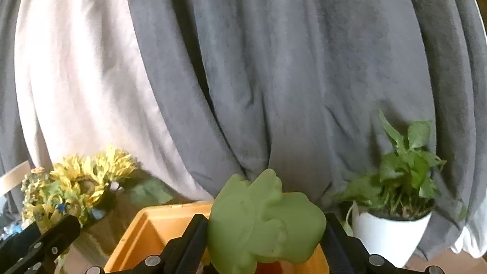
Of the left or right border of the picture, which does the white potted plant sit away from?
Left.
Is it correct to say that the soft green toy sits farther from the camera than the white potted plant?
No.
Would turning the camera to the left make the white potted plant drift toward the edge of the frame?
Yes.
